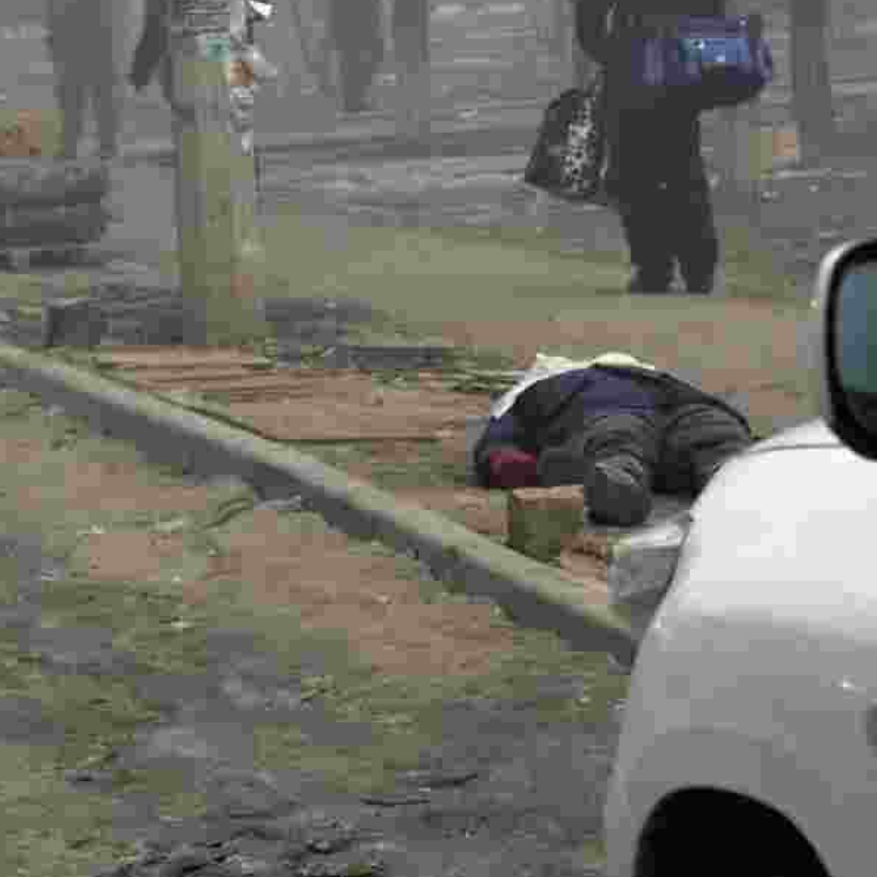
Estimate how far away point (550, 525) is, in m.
10.500
